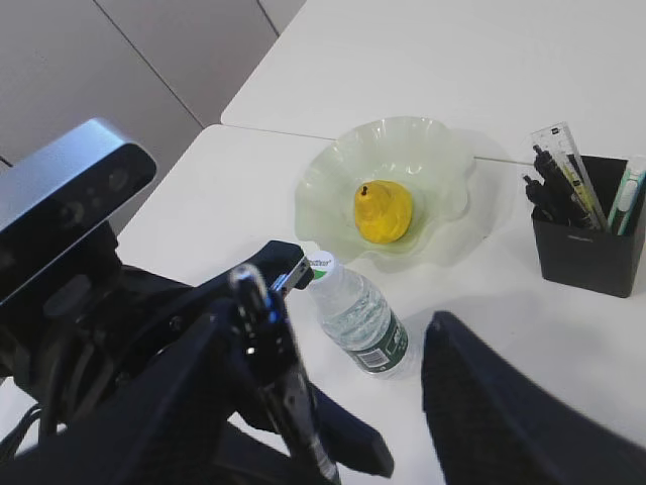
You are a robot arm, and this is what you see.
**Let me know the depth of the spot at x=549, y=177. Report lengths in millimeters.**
It's roughly 420 millimeters from the lens.

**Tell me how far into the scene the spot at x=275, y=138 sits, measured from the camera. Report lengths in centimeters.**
Its depth is about 82.0 centimeters.

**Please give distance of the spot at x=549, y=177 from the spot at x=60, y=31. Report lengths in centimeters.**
Around 114.2 centimeters, point to point.

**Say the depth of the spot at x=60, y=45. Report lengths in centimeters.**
It's about 114.5 centimeters away.

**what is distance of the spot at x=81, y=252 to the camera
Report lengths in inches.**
Close to 7.5 inches.

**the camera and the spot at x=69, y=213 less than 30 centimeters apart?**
yes

